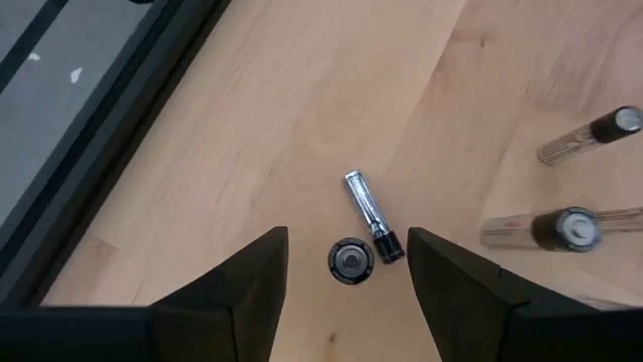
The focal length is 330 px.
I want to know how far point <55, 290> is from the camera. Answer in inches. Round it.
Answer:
6 inches.
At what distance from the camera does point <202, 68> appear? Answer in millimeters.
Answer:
163 millimeters.
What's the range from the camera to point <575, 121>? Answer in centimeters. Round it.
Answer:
15 centimeters.
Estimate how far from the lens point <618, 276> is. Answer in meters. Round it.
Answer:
0.14 meters.
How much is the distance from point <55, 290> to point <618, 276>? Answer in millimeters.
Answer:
247 millimeters.
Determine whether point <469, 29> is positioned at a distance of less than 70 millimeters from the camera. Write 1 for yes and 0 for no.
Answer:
0
